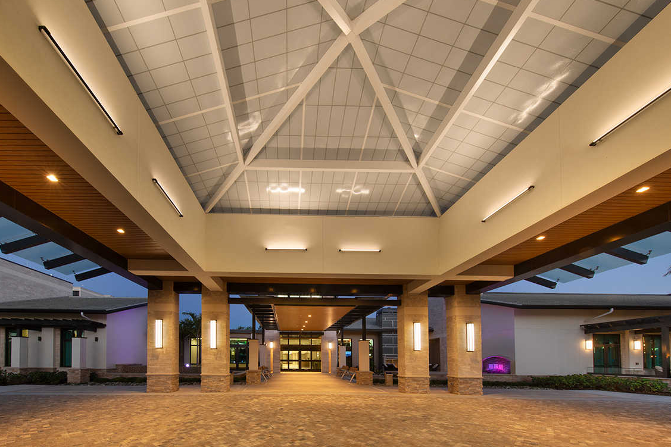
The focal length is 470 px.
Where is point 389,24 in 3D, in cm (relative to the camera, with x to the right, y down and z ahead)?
(102, -373, 881)

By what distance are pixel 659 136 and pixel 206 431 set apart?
399 inches

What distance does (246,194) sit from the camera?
14.8 meters

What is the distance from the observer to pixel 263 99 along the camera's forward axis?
10810mm

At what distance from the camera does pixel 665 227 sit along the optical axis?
9.59 metres

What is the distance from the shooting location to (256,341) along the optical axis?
2850cm

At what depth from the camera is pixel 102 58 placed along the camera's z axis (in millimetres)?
6660

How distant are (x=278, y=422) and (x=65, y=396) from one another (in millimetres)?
10312

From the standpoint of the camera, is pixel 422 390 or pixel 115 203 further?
pixel 422 390

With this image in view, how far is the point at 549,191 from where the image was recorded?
352 inches

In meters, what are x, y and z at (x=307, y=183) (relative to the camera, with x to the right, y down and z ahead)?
(-0.86, -1.23, 14.43)

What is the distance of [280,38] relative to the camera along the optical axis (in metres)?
8.90

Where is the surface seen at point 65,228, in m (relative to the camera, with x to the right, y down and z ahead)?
(-6.37, 0.11, 11.04)

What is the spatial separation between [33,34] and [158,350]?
16619 millimetres

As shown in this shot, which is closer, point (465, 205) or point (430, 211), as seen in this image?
point (465, 205)

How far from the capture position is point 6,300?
32.5 meters

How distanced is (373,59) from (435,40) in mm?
1493

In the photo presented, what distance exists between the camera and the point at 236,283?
2033 cm

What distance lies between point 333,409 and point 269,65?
399 inches

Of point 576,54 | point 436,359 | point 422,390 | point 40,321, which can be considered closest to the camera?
point 576,54

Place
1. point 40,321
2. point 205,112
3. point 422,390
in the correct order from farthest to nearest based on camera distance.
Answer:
point 40,321, point 422,390, point 205,112

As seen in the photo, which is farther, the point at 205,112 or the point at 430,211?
the point at 430,211

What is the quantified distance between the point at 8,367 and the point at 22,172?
23.7 m
